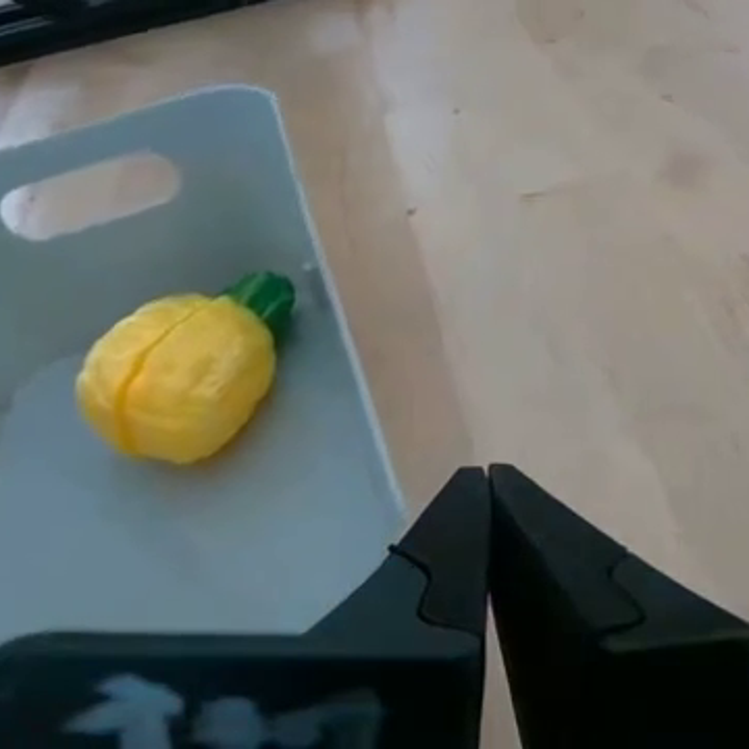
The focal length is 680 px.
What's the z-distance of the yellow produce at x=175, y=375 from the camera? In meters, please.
0.200

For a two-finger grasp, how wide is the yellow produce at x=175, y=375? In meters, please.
0.061

